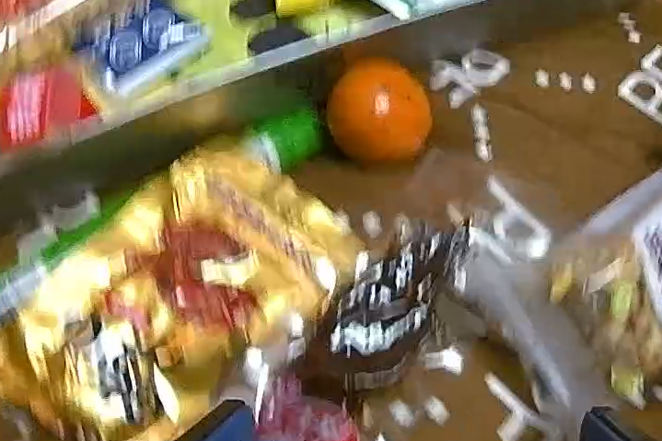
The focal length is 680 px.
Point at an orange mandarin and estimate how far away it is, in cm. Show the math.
Position in the image: (379, 110)
Edges: (326, 114), (430, 108)
Apparent span = sqrt((430 - 326)^2 + (114 - 108)^2) = 104 px
True span ≈ 3.3 cm
Depth = focal length * true span / apparent span = 680 * 3.3 / 104 = 21.6 cm
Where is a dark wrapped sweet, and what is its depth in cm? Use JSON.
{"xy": [387, 306], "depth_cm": 16.4}
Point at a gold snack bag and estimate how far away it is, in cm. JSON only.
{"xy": [156, 296], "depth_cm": 17.0}
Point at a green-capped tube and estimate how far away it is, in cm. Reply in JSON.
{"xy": [281, 135], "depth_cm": 21.4}
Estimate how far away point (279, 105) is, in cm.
21.1
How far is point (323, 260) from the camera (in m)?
0.188
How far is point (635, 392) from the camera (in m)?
0.183
